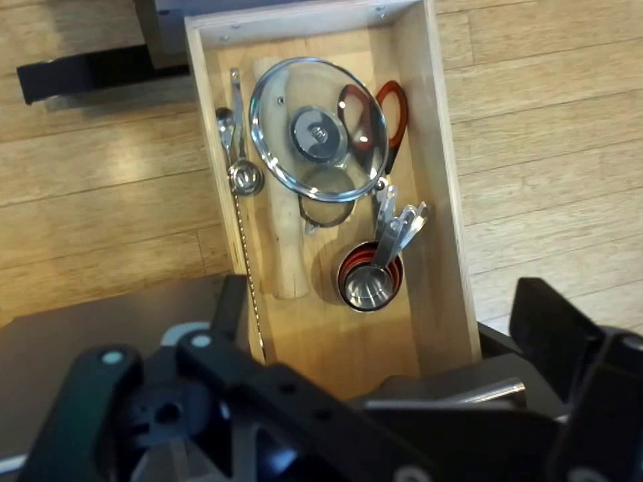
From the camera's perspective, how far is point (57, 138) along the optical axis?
108.8cm

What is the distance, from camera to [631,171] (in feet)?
4.32

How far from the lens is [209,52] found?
21.86 inches

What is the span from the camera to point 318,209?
0.60 m

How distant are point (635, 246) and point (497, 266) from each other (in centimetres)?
38.9

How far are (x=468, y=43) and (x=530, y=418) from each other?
121.4 centimetres

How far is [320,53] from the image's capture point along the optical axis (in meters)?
0.60

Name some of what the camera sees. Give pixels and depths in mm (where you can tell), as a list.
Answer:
- pale wooden rolling pin (289,235): 573 mm
- open top drawer (450,181): 570 mm
- glass lid (320,136)
- strainer (327,213): 606 mm

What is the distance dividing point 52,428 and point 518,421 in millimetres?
87

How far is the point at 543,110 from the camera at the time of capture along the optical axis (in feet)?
4.05

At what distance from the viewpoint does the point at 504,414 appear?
97mm

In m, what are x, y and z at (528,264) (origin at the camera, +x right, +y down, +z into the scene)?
(0.526, 0.059, 1.298)

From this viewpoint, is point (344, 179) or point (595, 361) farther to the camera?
point (344, 179)

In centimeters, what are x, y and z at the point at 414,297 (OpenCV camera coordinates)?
(12.2, 7.6, 66.6)

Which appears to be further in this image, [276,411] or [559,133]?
[559,133]

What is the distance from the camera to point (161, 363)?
113mm

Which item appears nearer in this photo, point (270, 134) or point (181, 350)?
point (181, 350)

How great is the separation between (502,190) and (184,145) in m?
0.78
